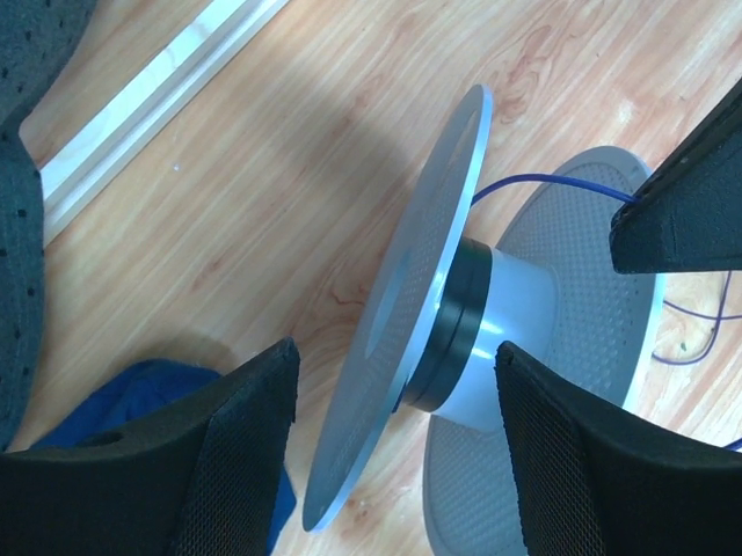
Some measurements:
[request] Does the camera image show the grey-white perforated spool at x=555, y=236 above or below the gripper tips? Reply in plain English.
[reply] The grey-white perforated spool at x=555, y=236 appears above the gripper tips in the camera image.
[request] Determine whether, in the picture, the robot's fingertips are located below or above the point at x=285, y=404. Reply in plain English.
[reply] The robot's fingertips appear above the point at x=285, y=404 in the picture.
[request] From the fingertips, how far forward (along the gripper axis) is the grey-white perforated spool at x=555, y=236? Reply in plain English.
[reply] Roughly 8.4 centimeters.
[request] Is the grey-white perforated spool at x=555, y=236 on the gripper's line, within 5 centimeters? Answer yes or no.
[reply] no
